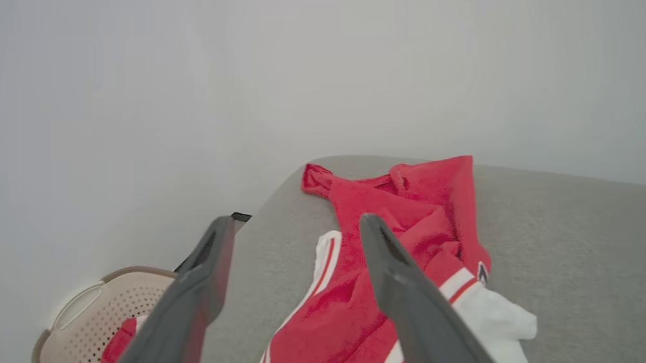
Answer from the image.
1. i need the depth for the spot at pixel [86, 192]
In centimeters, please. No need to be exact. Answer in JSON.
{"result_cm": 57}
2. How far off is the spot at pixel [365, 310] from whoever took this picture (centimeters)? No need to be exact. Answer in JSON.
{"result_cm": 24}
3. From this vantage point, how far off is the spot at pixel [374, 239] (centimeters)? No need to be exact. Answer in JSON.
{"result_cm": 9}
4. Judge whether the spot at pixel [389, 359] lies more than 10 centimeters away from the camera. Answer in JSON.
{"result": true}
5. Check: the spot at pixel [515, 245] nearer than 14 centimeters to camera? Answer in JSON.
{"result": false}
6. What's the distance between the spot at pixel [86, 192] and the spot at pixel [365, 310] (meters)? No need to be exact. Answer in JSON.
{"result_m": 0.59}
